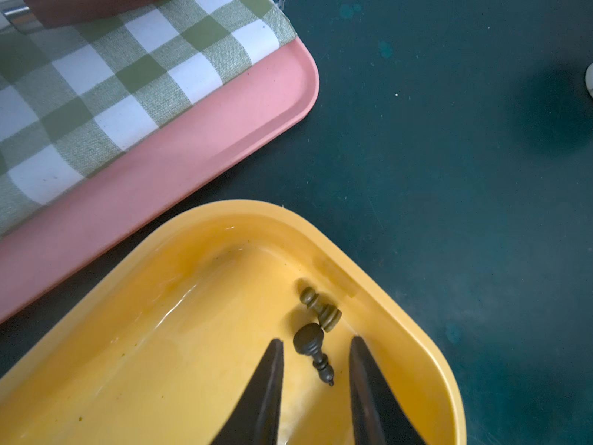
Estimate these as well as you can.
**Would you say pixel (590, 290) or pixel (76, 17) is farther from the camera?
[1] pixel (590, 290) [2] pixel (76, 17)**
[1] pixel (590, 290)

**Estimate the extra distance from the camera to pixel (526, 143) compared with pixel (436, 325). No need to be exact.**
3 centimeters

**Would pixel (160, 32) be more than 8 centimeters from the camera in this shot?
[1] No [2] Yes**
[2] Yes

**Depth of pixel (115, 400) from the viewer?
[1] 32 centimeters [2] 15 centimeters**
[2] 15 centimeters

